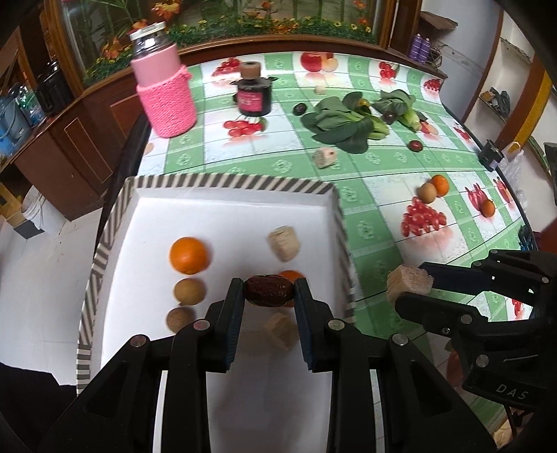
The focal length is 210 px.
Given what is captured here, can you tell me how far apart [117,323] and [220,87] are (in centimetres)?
44.1

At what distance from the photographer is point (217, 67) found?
347 mm

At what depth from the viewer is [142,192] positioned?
216 millimetres

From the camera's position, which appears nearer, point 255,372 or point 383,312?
point 255,372

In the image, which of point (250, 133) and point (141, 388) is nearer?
point (141, 388)

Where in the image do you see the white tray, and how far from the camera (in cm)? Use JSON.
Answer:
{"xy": [226, 216], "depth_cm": 21.8}

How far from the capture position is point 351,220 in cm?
22.3

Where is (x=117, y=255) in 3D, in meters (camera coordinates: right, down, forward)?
(-0.158, 0.028, 0.183)

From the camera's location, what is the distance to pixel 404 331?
0.16 m

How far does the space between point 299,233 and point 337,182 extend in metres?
0.09

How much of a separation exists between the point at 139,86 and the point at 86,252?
50.78 inches

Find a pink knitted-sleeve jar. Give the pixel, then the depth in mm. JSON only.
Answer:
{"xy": [166, 84], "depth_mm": 216}

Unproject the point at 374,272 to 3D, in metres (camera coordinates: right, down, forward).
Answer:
(0.107, 0.044, 0.194)

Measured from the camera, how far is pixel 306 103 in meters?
0.35

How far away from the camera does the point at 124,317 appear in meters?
0.16

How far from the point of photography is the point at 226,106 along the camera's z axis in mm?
340

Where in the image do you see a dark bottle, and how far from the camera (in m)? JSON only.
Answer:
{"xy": [253, 92], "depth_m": 0.279}

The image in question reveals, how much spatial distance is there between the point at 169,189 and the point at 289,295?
0.17 metres

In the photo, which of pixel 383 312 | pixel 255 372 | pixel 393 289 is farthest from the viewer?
pixel 383 312

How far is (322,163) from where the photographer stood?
9.73 inches

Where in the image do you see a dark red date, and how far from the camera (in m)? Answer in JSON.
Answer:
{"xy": [268, 291], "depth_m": 0.112}
